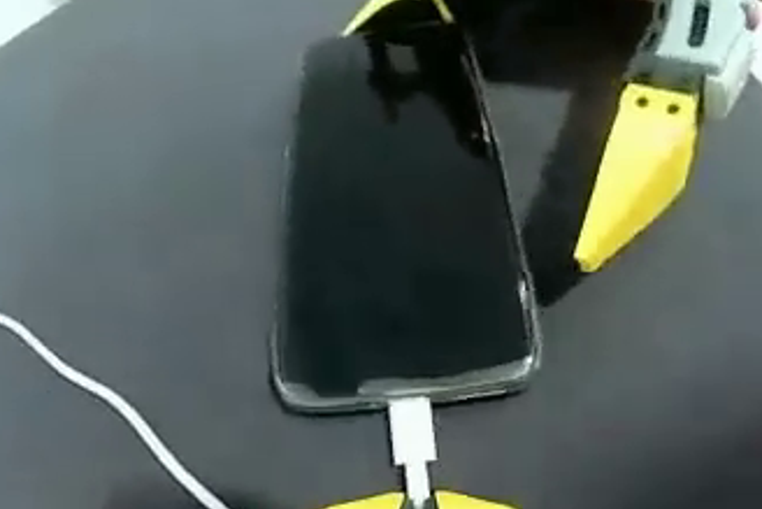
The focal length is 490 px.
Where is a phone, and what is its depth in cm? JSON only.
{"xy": [405, 284], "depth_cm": 14.3}
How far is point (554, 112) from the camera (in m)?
0.18
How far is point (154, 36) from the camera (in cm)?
27.0
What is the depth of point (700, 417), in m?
0.12
